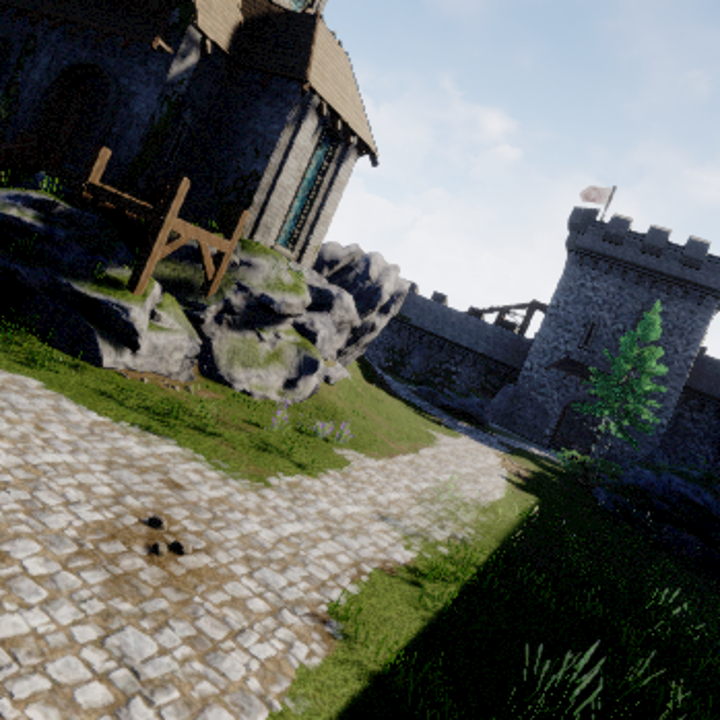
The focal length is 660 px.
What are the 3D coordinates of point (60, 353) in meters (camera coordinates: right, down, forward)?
(-6.94, -0.19, 14.85)

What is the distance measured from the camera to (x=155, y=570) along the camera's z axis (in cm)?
797

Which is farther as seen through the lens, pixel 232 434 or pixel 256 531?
pixel 232 434

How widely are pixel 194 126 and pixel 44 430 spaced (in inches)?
587

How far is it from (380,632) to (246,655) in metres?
2.53

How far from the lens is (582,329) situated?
4885 centimetres

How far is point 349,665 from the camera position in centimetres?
816

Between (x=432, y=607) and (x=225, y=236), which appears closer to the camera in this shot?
(x=432, y=607)

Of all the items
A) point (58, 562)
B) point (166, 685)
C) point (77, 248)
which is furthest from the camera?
point (77, 248)

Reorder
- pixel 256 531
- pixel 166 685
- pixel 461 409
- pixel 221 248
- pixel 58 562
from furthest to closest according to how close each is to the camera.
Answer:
1. pixel 461 409
2. pixel 221 248
3. pixel 256 531
4. pixel 58 562
5. pixel 166 685

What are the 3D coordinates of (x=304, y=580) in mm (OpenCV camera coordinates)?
(-813, 2978, 9541)

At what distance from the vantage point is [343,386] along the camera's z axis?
2506 centimetres

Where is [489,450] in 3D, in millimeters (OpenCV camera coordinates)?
(6064, 4099, 32921)

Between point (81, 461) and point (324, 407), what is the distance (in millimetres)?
12539

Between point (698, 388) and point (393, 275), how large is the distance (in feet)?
96.7

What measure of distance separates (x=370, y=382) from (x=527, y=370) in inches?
701

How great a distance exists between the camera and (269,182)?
2208 cm

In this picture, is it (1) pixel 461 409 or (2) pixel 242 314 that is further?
(1) pixel 461 409

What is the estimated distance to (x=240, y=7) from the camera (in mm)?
22505

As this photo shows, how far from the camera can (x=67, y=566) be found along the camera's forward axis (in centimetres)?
719

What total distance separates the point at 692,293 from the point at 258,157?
118 feet

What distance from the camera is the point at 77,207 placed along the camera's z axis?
16412 millimetres

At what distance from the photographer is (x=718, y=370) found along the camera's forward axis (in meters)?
48.0
